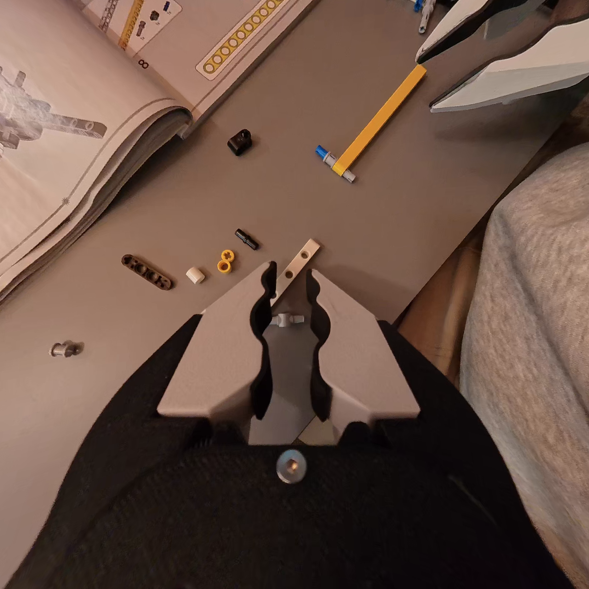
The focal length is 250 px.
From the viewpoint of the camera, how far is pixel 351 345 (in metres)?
0.084

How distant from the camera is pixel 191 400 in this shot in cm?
6.7

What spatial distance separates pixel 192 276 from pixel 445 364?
19.5cm

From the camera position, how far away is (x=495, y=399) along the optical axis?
16.2cm

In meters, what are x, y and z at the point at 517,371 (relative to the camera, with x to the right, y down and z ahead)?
(0.137, 0.047, 0.155)

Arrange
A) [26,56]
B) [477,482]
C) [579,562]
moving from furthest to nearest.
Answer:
[579,562] → [26,56] → [477,482]

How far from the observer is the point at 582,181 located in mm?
160

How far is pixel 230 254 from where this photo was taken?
0.155m

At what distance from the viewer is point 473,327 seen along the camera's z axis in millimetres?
174

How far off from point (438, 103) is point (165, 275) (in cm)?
18.3

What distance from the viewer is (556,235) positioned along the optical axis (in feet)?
0.445

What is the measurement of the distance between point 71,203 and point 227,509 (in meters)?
0.169

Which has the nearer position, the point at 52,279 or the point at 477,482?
the point at 477,482

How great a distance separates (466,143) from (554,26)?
0.246 feet

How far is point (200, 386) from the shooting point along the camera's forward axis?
2.76 inches

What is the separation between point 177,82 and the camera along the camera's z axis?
15.9 cm

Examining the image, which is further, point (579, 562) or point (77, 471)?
point (579, 562)

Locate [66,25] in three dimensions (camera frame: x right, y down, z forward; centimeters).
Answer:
(-11.6, -13.8, 12.9)

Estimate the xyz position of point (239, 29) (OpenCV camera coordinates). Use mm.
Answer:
(-37, -175, 167)

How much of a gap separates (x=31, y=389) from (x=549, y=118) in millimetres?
394

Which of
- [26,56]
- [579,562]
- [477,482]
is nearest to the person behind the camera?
[477,482]
